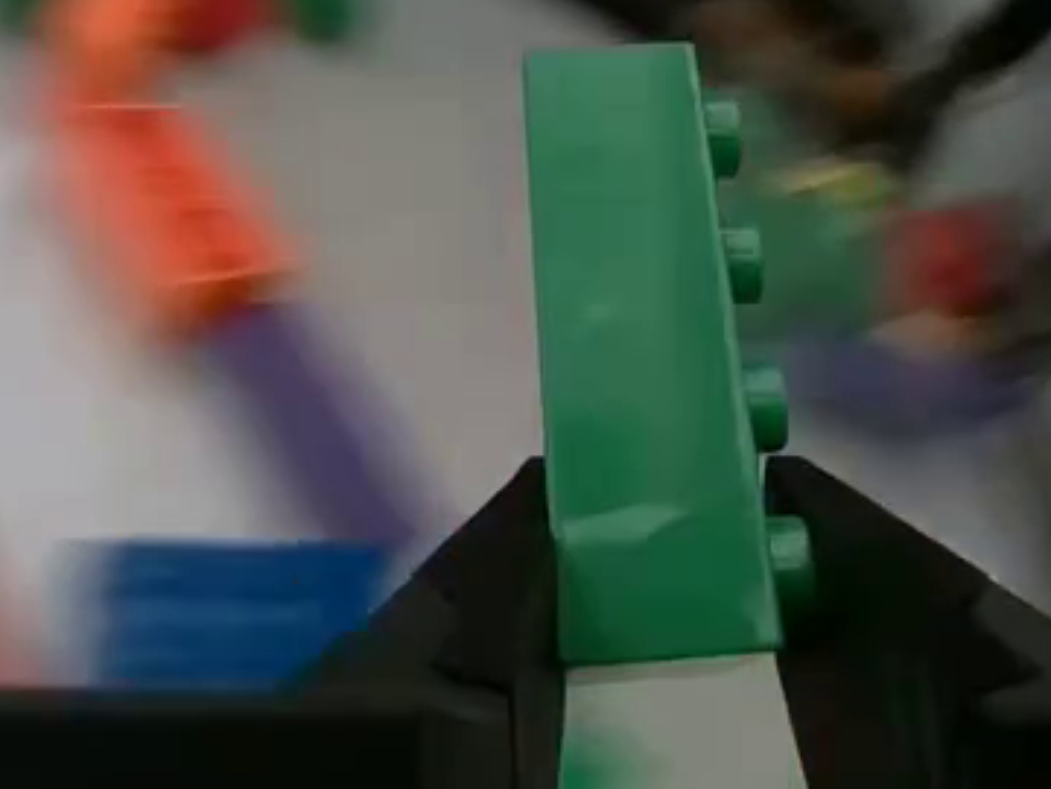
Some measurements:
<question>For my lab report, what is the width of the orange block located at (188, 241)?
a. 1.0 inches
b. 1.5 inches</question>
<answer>b</answer>
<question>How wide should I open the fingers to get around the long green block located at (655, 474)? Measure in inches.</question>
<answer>0.7 inches</answer>
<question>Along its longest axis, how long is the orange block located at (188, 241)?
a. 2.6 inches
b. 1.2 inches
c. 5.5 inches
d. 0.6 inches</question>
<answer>a</answer>
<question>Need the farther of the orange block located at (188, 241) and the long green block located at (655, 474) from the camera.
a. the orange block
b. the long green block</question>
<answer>a</answer>
